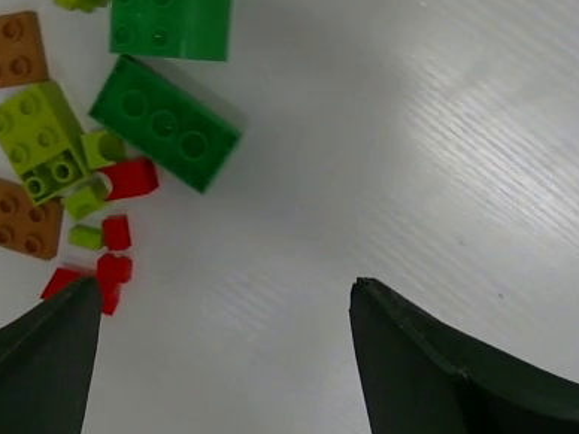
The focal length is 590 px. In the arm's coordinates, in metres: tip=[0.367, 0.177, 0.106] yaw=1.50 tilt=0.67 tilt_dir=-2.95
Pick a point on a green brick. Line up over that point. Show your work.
Green brick: pixel (139, 105)
Going straight down, the gripper lands at: (282, 196)
Gap right in the image ≈ -0.062 m
Gap up in the image ≈ 0.041 m
Image right, in the arm's axes = (cos(yaw), sin(yaw)) = (cos(1.50), sin(1.50)) = (0.071, 0.997)
Image up, in the arm's axes = (-sin(yaw), cos(yaw)) = (-0.997, 0.071)
Move = gap right × image right + gap up × image up = -0.062 × (0.071, 0.997) + 0.041 × (-0.997, 0.071) = (-0.045, -0.059) m
Target = tip + move = (0.367, 0.177) + (-0.045, -0.059) = (0.322, 0.118) m
Length of the move = √((-0.045)² + (-0.059)²) = 0.074 m
Lined up to begin with (within 0.02 m)? 0.074 ≥ 0.02, so no
